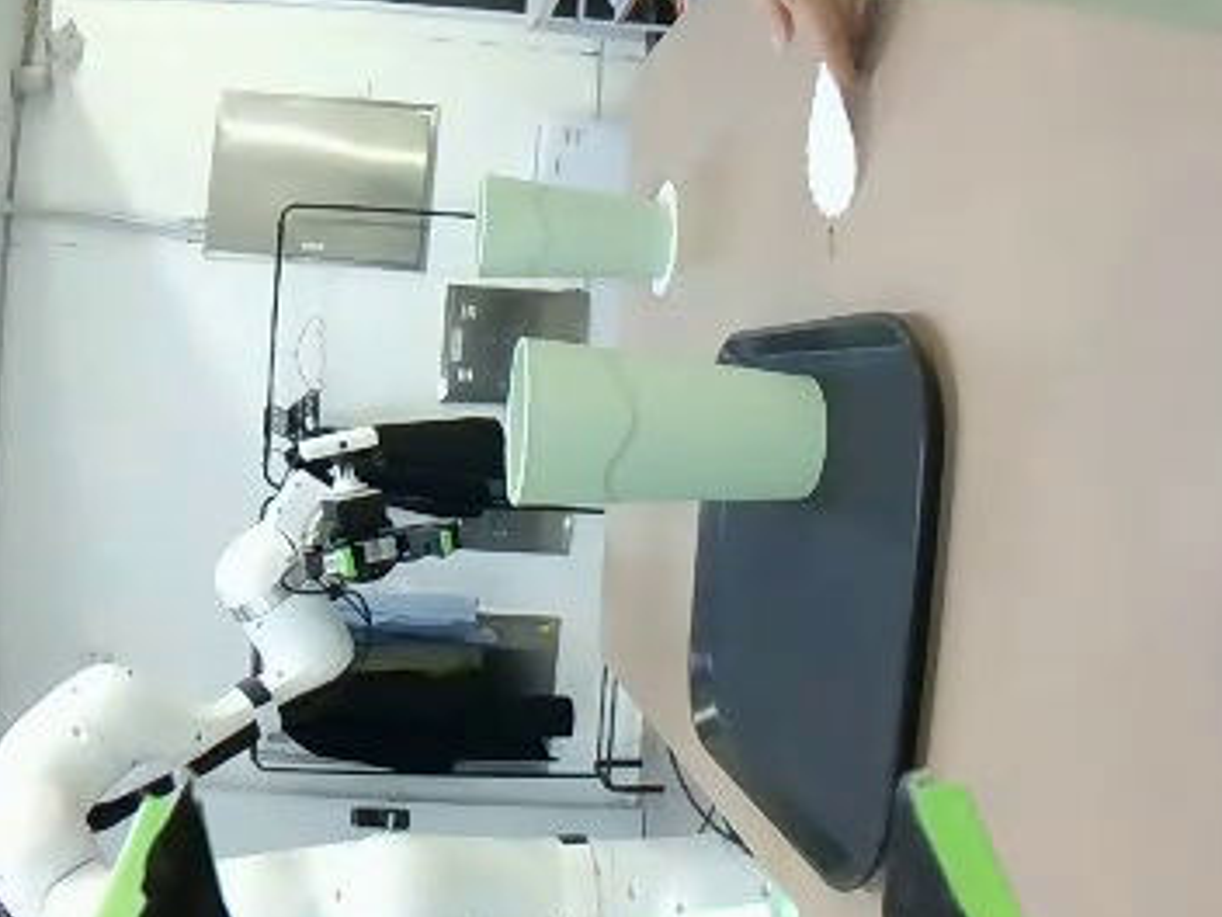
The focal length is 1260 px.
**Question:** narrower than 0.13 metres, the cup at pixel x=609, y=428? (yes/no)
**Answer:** Yes.

